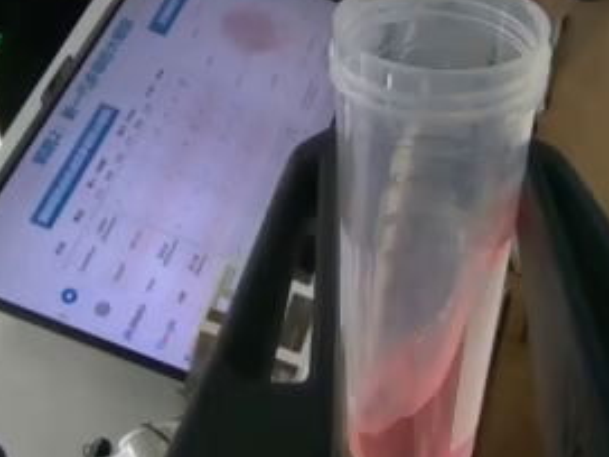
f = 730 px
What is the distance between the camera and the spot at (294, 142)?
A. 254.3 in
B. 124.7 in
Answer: B
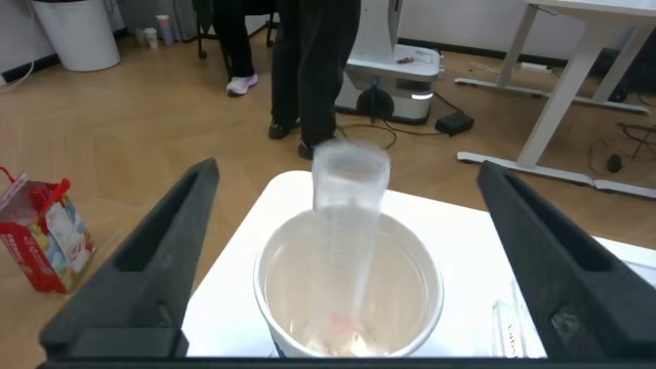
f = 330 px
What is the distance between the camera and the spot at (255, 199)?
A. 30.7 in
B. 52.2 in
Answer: B
